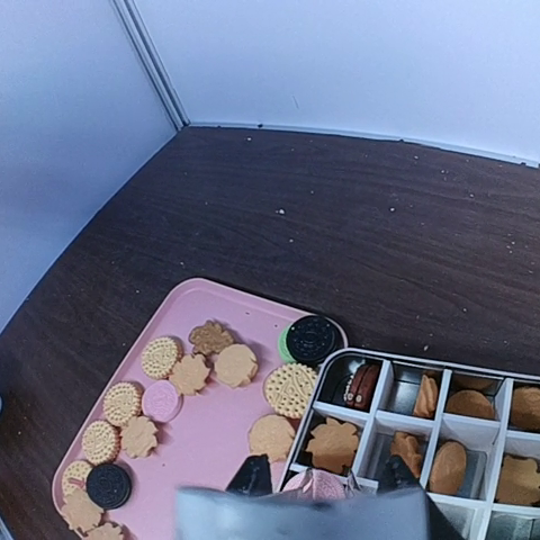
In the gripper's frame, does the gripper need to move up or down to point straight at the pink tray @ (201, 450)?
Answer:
down
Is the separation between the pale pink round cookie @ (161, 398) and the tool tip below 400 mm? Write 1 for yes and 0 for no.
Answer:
1
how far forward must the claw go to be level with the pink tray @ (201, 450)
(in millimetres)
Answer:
147
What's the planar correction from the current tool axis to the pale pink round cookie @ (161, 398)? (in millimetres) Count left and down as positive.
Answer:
(155, 165)
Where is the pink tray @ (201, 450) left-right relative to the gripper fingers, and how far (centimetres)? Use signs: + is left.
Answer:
10.5
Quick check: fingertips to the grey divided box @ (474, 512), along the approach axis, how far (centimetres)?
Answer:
5.1
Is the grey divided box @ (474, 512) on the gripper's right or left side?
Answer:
right
